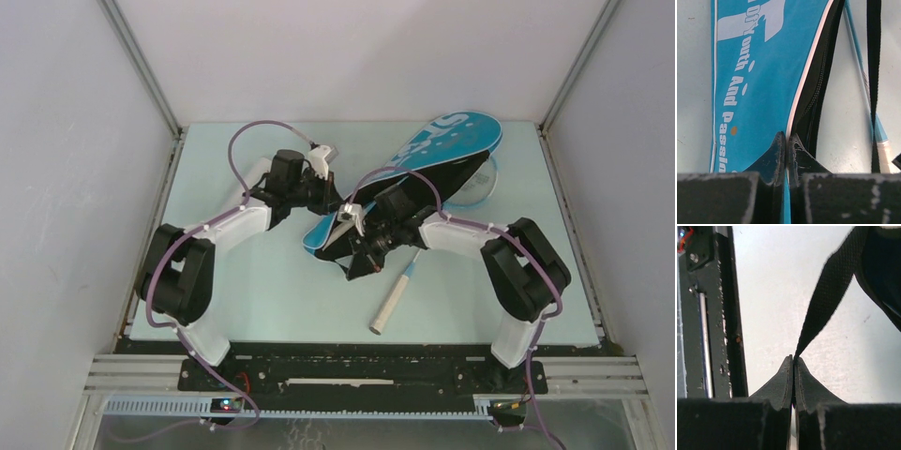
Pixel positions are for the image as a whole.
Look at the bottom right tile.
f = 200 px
Projected onto the approach axis, the distance from the fingertips to the black strap at (829, 286) comes to 0.7 inches.
The black strap at (829, 286) is positioned to the gripper's right.
